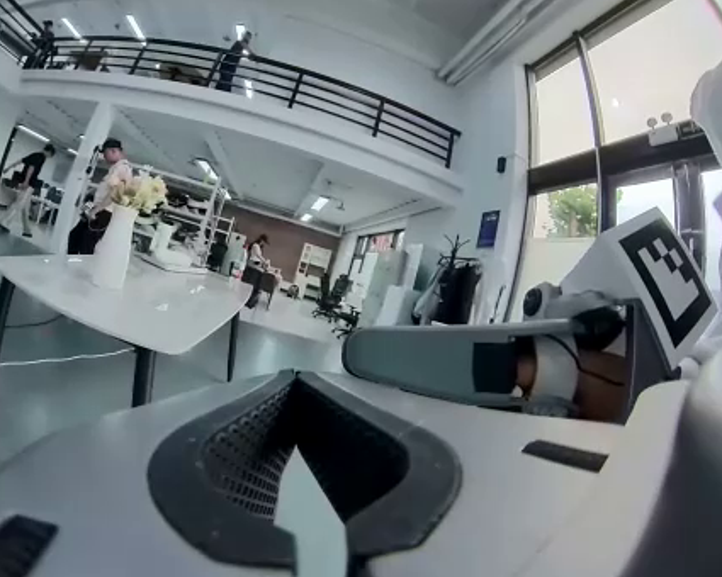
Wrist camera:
Please report the distance between the lens and the surface at [447, 194]. Use meters.
=> 3.74m.
Along the viewing direction, how far away is the vase (meters)?
=> 0.48m.
